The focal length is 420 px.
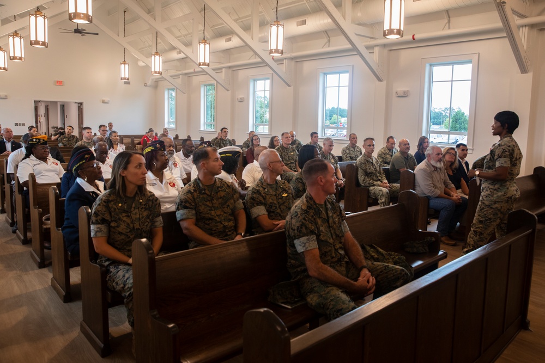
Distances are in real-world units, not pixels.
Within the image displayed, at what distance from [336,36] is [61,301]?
8.55 meters

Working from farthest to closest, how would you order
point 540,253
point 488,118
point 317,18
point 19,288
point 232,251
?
point 317,18 → point 488,118 → point 540,253 → point 19,288 → point 232,251

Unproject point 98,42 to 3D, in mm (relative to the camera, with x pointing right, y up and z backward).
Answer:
(-6526, 5229, -15797)

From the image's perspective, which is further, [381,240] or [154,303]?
[381,240]

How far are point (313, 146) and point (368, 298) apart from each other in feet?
5.61

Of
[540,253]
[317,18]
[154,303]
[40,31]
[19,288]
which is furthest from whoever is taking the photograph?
[317,18]

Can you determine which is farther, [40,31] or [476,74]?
[476,74]

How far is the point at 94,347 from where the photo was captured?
2.53m

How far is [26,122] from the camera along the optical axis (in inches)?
575

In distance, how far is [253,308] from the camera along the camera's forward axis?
2.18m

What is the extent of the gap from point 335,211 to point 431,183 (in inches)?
122

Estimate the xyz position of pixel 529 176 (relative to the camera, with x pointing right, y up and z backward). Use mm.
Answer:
(3334, 64, -5469)

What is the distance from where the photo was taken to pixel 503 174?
3629 millimetres

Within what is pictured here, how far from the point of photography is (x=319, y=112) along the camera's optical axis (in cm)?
1066

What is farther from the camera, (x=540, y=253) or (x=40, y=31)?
(x=40, y=31)

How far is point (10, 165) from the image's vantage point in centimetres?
529

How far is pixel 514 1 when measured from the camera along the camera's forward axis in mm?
6387

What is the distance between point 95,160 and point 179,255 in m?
1.59

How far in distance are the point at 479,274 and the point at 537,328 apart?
109 cm

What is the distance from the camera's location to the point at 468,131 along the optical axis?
25.9ft

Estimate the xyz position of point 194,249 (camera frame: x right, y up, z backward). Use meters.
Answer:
(-0.37, -0.33, -2.02)

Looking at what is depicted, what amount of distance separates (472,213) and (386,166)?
2635 millimetres

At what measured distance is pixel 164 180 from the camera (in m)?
3.54
